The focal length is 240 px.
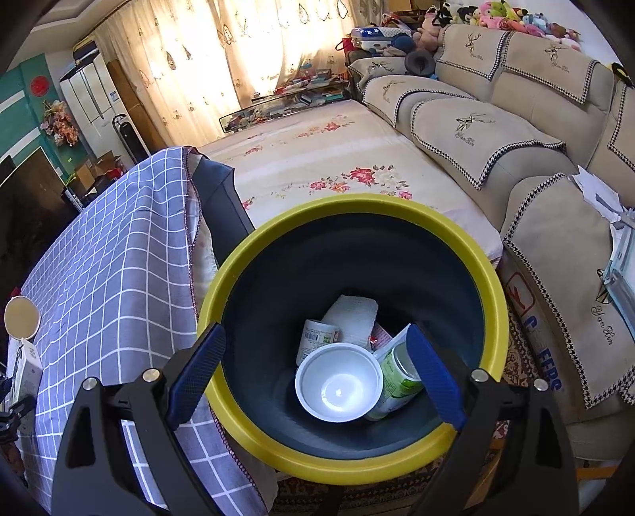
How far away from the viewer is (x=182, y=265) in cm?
23.4

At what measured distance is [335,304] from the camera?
0.318 m

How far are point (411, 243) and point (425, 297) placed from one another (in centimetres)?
6.1

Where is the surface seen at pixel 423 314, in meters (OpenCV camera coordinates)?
(0.120, 0.060, 0.247)

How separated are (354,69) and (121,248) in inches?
80.46

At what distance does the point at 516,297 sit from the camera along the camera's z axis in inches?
25.10

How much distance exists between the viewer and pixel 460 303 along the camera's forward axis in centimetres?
18.0

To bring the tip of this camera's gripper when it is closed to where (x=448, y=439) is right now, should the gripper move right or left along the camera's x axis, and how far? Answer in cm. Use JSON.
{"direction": "right", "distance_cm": 7.2}

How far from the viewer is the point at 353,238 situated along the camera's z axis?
0.246 meters

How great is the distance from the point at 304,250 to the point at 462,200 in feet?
2.817

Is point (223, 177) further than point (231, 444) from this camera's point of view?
Yes

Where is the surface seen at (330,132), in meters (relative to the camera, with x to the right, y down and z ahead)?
(0.097, -0.847, 1.465)

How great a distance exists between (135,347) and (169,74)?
286.0cm

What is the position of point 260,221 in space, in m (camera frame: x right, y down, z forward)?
(-0.233, -0.165, 1.015)

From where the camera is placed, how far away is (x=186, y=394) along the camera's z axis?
6.7cm

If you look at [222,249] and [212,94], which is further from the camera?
[212,94]

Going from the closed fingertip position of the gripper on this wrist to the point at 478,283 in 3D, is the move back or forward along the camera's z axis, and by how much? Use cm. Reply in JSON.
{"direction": "forward", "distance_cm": 2.5}

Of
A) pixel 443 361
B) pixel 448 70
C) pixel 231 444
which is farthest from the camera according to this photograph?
pixel 448 70

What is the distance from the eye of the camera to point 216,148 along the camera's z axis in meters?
1.895

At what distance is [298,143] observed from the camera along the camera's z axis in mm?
1461

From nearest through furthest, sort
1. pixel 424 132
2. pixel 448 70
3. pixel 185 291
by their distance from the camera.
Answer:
pixel 185 291 < pixel 424 132 < pixel 448 70

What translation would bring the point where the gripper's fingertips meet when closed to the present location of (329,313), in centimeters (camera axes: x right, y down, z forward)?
(1.7, 3.4, 18.8)

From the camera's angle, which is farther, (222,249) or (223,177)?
(222,249)

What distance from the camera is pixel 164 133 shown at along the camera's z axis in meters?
2.097

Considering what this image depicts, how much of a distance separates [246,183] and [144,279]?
120.3cm

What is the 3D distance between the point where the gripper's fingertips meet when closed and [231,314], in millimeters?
106

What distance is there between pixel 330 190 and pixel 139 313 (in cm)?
97.7
